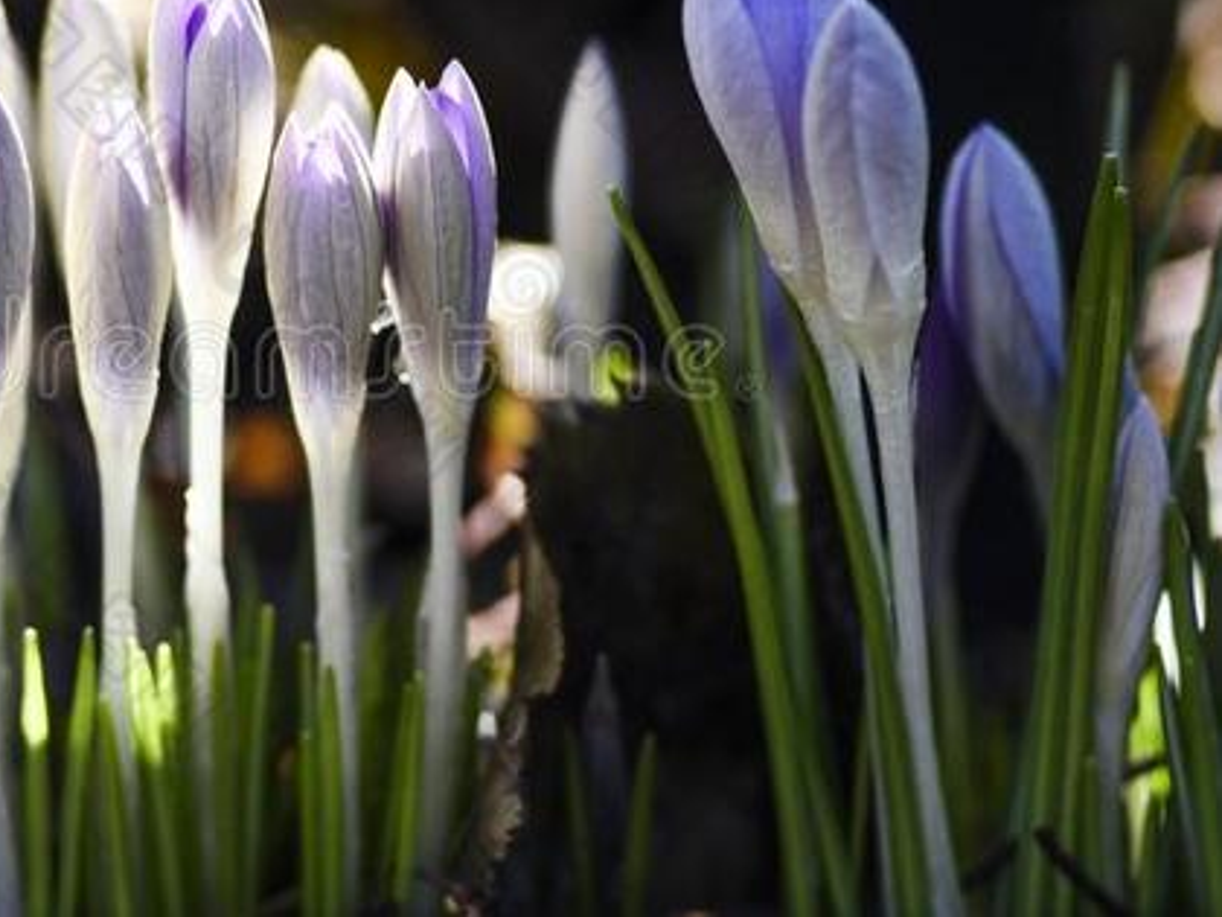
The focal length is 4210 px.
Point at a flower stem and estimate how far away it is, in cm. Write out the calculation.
Position in the image: (443, 644)
Opposite edges: (437, 877), (455, 435)
Size in pixels = sqrt((455 - 437)^2 + (877 - 435)^2) = 442 px
Actual size: about 5.3 cm
Distance = focal length * actual size / size in pixels = 4210 * 5.3 / 442 = 50.5 cm
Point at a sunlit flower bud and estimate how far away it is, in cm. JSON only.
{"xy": [763, 59], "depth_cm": 45.5}
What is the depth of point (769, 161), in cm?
45.8
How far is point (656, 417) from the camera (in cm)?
54.1
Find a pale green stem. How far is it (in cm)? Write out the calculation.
Position in the image: (336, 601)
Opposite edges: (330, 432), (353, 886)
Size in pixels = sqrt((353 - 330)^2 + (886 - 432)^2) = 455 px
Actual size: about 5.4 cm
Distance = focal length * actual size / size in pixels = 4210 * 5.4 / 455 = 50.0 cm
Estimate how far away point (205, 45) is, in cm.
47.4
